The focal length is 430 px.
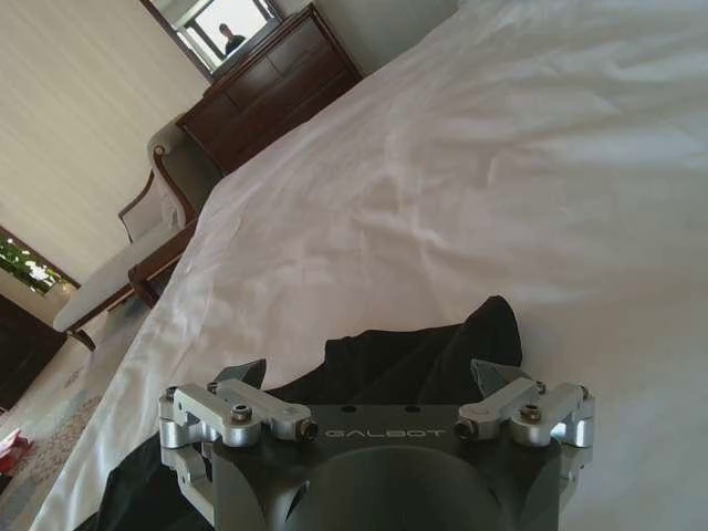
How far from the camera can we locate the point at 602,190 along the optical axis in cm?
39.0

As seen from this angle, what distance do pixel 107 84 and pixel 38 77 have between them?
487 mm

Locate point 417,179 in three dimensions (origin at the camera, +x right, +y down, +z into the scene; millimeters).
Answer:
(94, -122, 602)

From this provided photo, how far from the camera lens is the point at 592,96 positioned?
0.488 meters

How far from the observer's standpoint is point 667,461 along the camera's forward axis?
0.737 ft

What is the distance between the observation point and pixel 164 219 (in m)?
3.296

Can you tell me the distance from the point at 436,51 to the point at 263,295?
0.774 meters

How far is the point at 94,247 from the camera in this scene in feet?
12.759

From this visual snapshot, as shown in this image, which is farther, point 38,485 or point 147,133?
point 147,133

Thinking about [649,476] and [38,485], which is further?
[38,485]

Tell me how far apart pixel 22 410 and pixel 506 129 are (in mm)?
4505

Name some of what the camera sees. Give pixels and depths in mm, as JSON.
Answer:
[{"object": "black sleeve", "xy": [426, 354], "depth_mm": 362}]

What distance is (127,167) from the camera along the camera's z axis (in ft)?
11.495

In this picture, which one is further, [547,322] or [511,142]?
[511,142]

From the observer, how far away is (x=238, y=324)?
0.635 m

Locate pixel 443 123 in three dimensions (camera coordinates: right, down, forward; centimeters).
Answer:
(14.4, -22.3, 67.0)

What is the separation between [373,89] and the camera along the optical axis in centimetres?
116.8

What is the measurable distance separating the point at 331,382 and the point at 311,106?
8.767 ft
